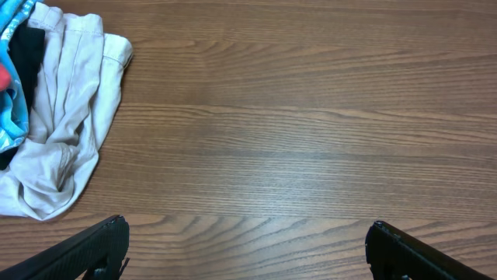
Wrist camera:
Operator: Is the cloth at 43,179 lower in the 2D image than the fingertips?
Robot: no
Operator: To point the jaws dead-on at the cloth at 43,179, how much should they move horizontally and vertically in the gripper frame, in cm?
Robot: left by 22.3 cm, then down by 8.5 cm
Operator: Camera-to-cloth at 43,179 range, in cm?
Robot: 27.1 cm
